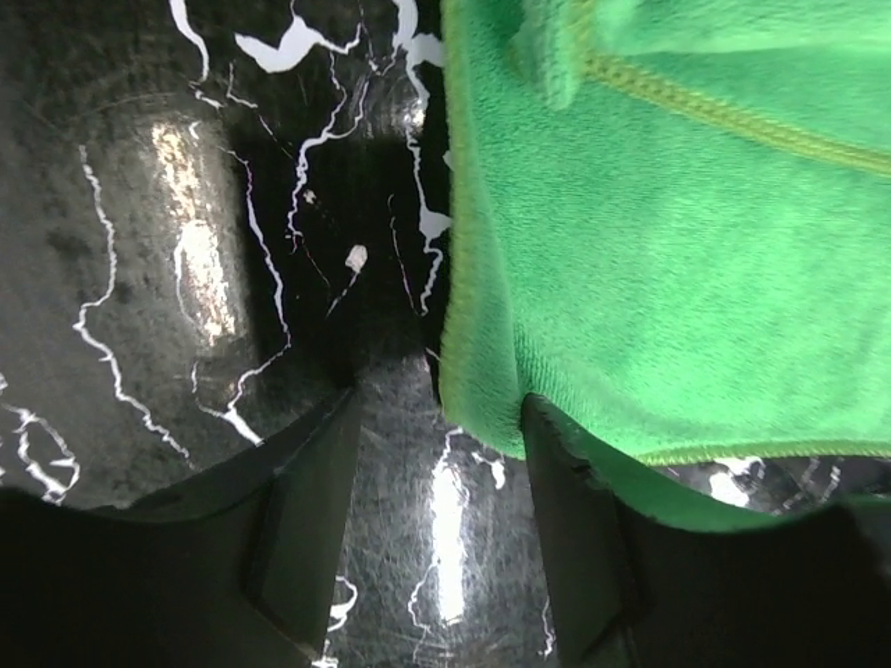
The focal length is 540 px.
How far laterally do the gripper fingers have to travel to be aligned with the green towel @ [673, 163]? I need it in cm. right: 5.9 centimeters
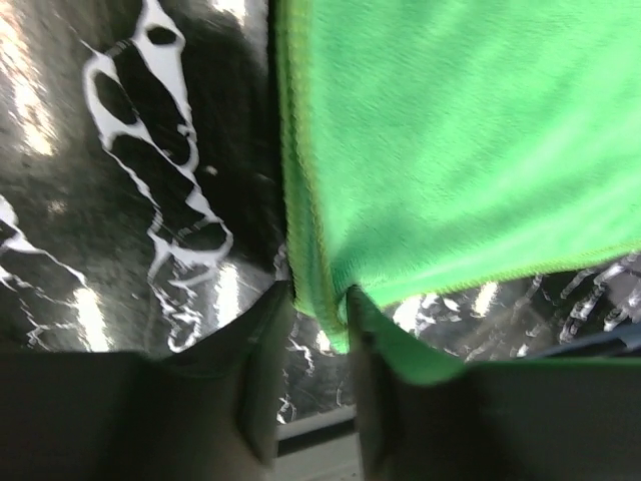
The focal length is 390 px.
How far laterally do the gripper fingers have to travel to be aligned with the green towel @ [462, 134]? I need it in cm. right: 5.3 centimeters
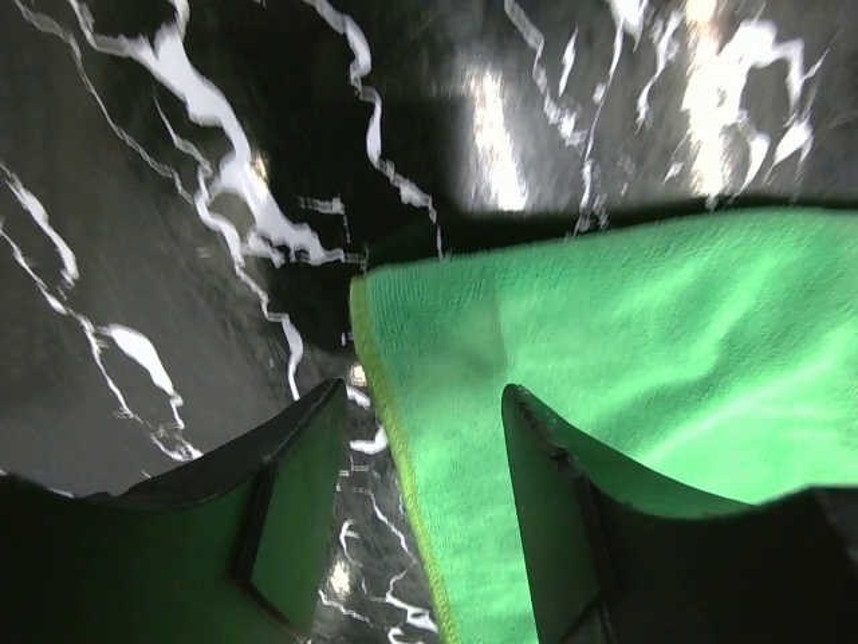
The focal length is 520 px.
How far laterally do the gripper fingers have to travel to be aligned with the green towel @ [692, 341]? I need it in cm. right: 8.0 centimeters
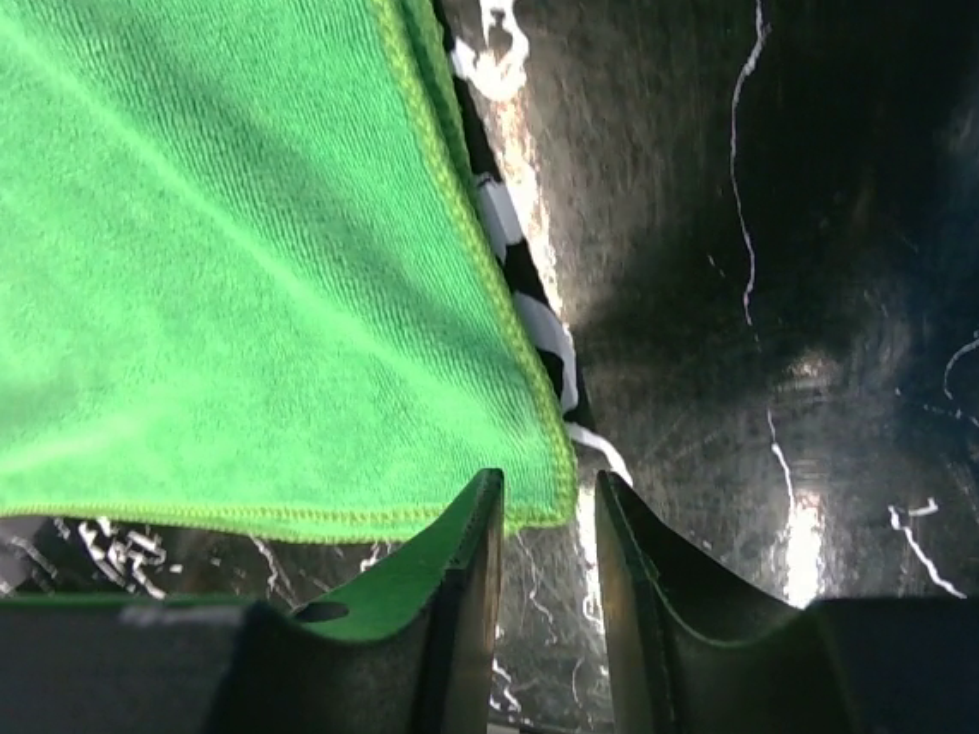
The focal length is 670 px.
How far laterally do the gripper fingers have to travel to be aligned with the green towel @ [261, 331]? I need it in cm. left: 7.7 centimeters
